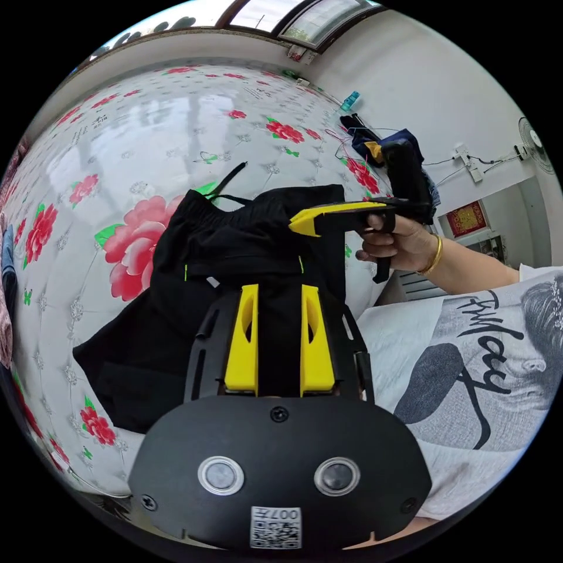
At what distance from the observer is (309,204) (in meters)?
0.34

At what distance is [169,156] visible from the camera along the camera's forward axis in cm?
22.3

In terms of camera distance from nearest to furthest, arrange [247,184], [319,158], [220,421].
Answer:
[220,421] < [247,184] < [319,158]

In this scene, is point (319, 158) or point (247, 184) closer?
point (247, 184)

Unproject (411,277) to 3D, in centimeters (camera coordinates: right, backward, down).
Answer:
(130.0, -137.3, -8.8)

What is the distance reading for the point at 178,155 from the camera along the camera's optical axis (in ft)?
0.76

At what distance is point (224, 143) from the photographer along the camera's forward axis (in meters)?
0.28

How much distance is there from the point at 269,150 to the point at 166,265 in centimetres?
37.4

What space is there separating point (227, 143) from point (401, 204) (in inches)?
15.24

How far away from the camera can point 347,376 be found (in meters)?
0.06

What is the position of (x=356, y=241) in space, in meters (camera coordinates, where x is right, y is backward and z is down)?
(0.187, -0.389, -0.115)

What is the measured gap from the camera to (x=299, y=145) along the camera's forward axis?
0.40 m

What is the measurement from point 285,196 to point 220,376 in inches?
12.92

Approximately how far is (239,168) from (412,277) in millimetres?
1771

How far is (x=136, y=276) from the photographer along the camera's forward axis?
17.7 cm

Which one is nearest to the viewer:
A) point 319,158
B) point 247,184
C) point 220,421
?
point 220,421

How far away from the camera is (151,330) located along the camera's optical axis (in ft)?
0.56

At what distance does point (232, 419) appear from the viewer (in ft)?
0.14

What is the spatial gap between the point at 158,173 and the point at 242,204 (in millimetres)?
181

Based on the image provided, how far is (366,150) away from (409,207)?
73.7 cm

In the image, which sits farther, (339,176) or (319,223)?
(339,176)

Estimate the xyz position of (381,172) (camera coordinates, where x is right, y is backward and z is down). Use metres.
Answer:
(0.496, -0.629, -0.578)

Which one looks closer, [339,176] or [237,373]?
[237,373]
